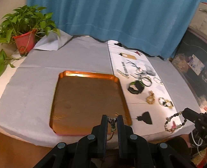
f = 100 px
[INFO] the spot at pixel (133, 156) vs the blue curtain near (121, 16) nearer camera: The spot at pixel (133, 156)
[INFO] the spot at pixel (142, 48) vs the spot at pixel (158, 99) nearer camera: The spot at pixel (158, 99)
[INFO] the spot at pixel (81, 68) vs the spot at pixel (164, 49) nearer camera: The spot at pixel (81, 68)
[INFO] the spot at pixel (158, 109) vs the spot at pixel (61, 118) nearer camera: The spot at pixel (61, 118)
[INFO] direct distance the blue curtain near (121, 16)–the spot at pixel (158, 109): 65.3 centimetres
[INFO] estimated 3D distance, the spot at pixel (61, 118) to the spot at pixel (142, 48): 74.3 centimetres
